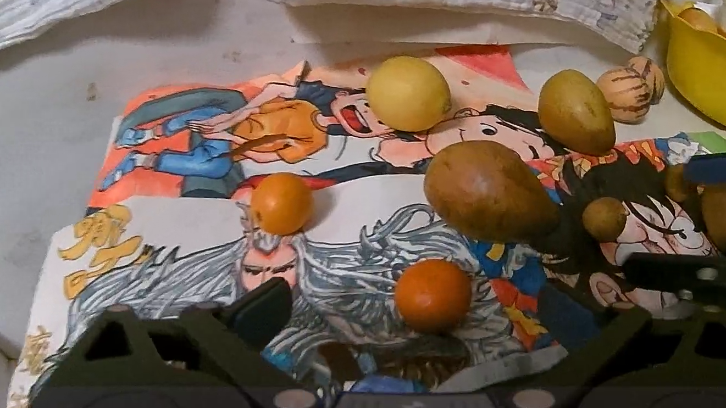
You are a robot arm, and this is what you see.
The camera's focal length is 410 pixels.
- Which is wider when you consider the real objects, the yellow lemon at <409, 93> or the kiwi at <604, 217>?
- the yellow lemon
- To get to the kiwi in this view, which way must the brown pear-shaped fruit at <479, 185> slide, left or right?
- right
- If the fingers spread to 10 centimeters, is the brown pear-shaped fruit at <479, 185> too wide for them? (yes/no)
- no
